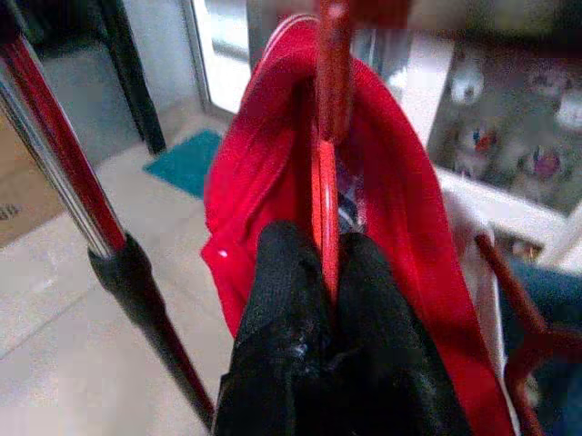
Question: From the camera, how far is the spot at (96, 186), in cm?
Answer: 19.1 cm.

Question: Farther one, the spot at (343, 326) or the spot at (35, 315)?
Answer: The spot at (35, 315) is deeper.

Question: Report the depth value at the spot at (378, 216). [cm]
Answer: About 12.1 cm from the camera.

